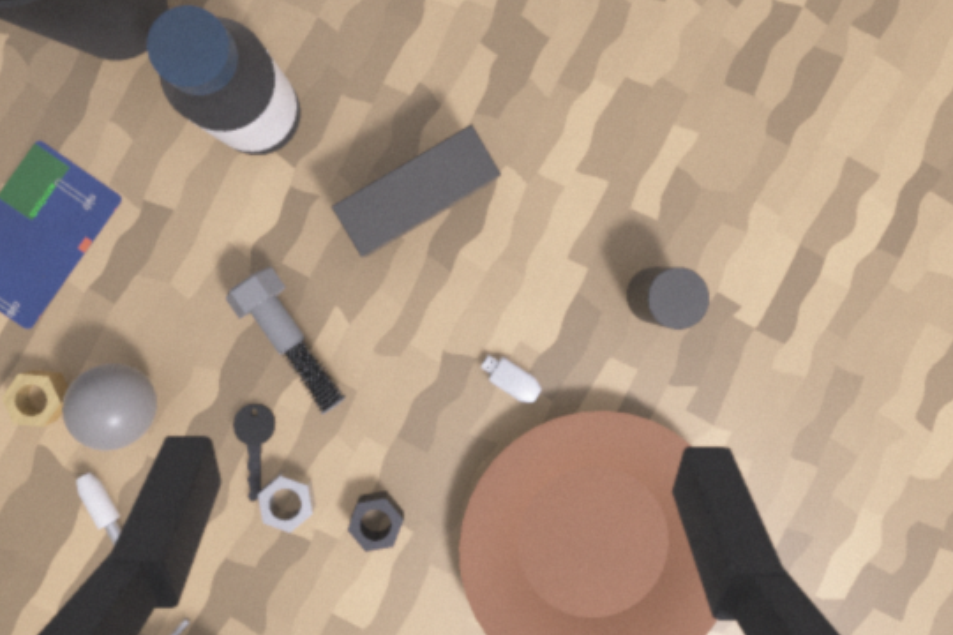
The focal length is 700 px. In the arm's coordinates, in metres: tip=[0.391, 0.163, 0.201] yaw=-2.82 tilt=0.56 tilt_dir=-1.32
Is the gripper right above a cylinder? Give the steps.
Cylinder: pixel (667, 297)
Where the gripper would land: (427, 336)
Gap right in the picture ≈ 0.117 m
Gap up in the picture ≈ 0.025 m
Picture right, in the arm's axes = (cos(yaw), sin(yaw)) = (cos(-2.82), sin(-2.82)) = (-0.949, -0.316)
Picture up, in the arm's axes = (-sin(yaw), cos(yaw)) = (0.316, -0.949)
Move = gap right × picture right + gap up × picture up = 0.117 × (-0.949, -0.316) + 0.025 × (0.316, -0.949) = (-0.103, -0.061) m
Goal = tip + move = (0.391, 0.163) + (-0.103, -0.061) = (0.288, 0.102) m
Distance to move = √((-0.103)² + (-0.061)²) = 0.120 m
Lined up (within 0.02 m)? 0.120 ≥ 0.02, so no
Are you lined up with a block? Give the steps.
Block: pixel (417, 191)
Where the gripper would land: (427, 336)
Gap right in the picture ≈ -0.007 m
Gap up in the picture ≈ 0.075 m
Picture right, in the arm's axes = (cos(yaw), sin(yaw)) = (cos(-2.82), sin(-2.82)) = (-0.949, -0.316)
Picture up, in the arm's axes = (-sin(yaw), cos(yaw)) = (0.316, -0.949)
Move = gap right × picture right + gap up × picture up = -0.007 × (-0.949, -0.316) + 0.075 × (0.316, -0.949) = (0.030, -0.069) m
Goal = tip + move = (0.391, 0.163) + (0.030, -0.069) = (0.421, 0.094) m
Distance to move = √(0.030² + (-0.069)²) = 0.075 m
Lined up (within 0.02 m)? 0.075 ≥ 0.02, so no
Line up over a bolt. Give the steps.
Bolt: pixel (283, 334)
Where the gripper would land: (427, 336)
Gap right in the picture ≈ -0.073 m
Gap up in the picture ≈ 0.002 m
Picture right, in the arm's axes = (cos(yaw), sin(yaw)) = (cos(-2.82), sin(-2.82)) = (-0.949, -0.316)
Picture up, in the arm's axes = (-sin(yaw), cos(yaw)) = (0.316, -0.949)
Move = gap right × picture right + gap up × picture up = -0.073 × (-0.949, -0.316) + 0.002 × (0.316, -0.949) = (0.070, 0.021) m
Goal = tip + move = (0.391, 0.163) + (0.070, 0.021) = (0.461, 0.184) m
Distance to move = √(0.070² + 0.021²) = 0.073 m
Lined up already (within 0.02 m)? 0.073 ≥ 0.02, so no
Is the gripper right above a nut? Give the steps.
Nut: pixel (376, 537)
Where the gripper would land: (427, 336)
Gap right in the picture ≈ -0.024 m
Gap up in the picture ≈ -0.105 m
Picture right, in the arm's axes = (cos(yaw), sin(yaw)) = (cos(-2.82), sin(-2.82)) = (-0.949, -0.316)
Picture up, in the arm's axes = (-sin(yaw), cos(yaw)) = (0.316, -0.949)
Move = gap right × picture right + gap up × picture up = -0.024 × (-0.949, -0.316) + (-0.105) × (0.316, -0.949) = (-0.010, 0.107) m
Goal = tip + move = (0.391, 0.163) + (-0.010, 0.107) = (0.381, 0.270) m
Distance to move = √((-0.010)² + 0.107²) = 0.107 m
Lined up (within 0.02 m)? 0.107 ≥ 0.02, so no
